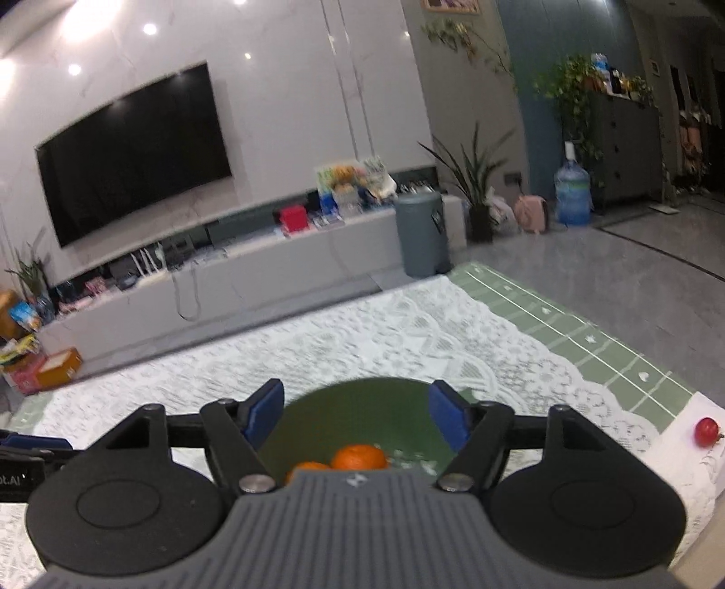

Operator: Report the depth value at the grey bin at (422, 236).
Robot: 1.60 m
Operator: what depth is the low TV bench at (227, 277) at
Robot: 1.66 m
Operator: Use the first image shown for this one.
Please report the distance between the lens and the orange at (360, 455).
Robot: 0.27 m
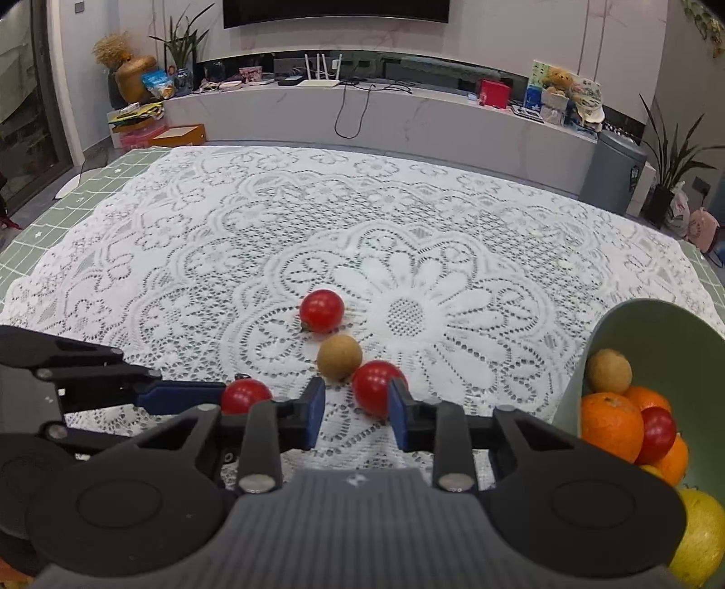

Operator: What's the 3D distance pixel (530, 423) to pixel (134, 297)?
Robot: 0.30 m
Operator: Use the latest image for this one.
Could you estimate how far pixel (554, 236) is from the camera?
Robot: 0.34 m
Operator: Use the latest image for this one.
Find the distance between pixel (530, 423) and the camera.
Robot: 0.08 m
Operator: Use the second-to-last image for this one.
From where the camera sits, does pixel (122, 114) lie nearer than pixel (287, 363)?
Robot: Nope
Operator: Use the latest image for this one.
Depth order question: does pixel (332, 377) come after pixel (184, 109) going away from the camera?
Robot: Nope
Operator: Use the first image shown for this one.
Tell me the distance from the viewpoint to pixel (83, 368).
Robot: 1.53 m
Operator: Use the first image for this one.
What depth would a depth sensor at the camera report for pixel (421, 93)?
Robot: 1.77 m
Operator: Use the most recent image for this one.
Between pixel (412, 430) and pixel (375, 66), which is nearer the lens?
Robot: Pixel (412, 430)
